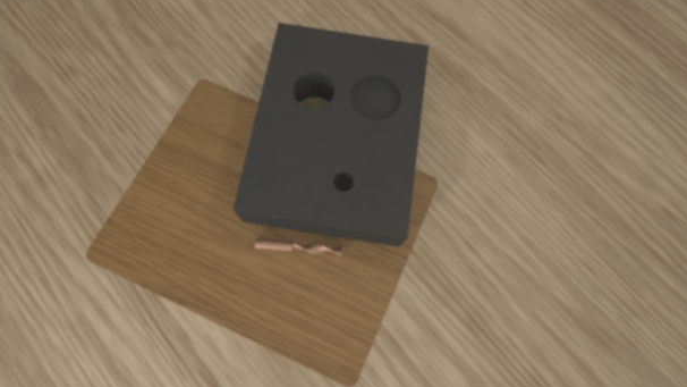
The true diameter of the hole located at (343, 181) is 0.8 inches.
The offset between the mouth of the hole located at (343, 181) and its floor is 0.8 inches.
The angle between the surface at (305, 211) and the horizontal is 0 degrees.
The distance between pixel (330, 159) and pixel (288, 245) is 3.7 inches.
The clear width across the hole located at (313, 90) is 1.7 inches.
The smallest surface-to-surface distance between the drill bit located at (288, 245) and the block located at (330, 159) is 0.4 inches.
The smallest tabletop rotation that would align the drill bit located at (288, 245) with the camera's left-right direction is 4 degrees.
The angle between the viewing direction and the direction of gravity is 21 degrees.
